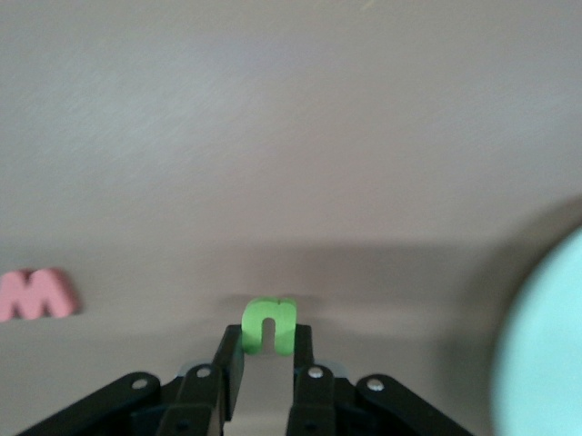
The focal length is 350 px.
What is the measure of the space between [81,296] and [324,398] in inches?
5.46

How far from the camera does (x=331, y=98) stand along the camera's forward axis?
173mm

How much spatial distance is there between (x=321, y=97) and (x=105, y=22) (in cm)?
11.0

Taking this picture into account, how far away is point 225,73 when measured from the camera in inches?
6.71

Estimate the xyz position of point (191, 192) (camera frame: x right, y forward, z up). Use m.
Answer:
(-0.051, 0.175, 0.014)

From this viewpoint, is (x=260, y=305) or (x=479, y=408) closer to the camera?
(x=260, y=305)

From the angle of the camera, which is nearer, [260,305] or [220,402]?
[220,402]

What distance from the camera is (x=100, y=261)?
176mm

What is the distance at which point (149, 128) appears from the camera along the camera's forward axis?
172mm

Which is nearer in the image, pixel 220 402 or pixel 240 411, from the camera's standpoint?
pixel 220 402

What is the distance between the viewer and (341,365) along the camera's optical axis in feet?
0.60

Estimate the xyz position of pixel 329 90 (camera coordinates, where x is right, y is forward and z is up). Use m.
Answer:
(0.018, 0.172, 0.063)

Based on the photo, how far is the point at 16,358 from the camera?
17.9 cm

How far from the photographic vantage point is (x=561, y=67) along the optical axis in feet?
0.57

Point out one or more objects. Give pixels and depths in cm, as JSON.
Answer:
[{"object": "green plate", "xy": [546, 345], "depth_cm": 17.7}]

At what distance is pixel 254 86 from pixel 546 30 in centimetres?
14.7

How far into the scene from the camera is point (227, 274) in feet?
0.58

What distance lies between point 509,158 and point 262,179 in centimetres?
12.6
